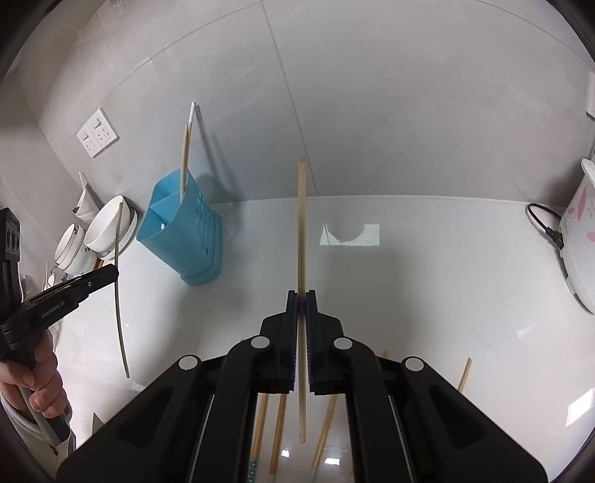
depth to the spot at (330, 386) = 6.7 centimetres
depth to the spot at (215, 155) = 35.8 centimetres
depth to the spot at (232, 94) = 26.3 centimetres
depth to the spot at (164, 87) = 24.9 centimetres
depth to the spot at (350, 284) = 29.6 centimetres
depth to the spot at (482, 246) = 27.2 centimetres
